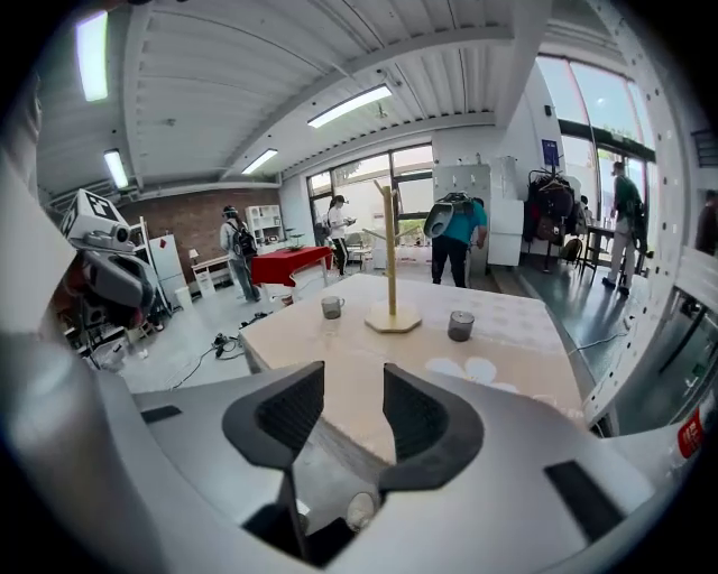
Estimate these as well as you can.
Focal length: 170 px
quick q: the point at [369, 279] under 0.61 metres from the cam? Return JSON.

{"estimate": false}

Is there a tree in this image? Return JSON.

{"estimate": true}

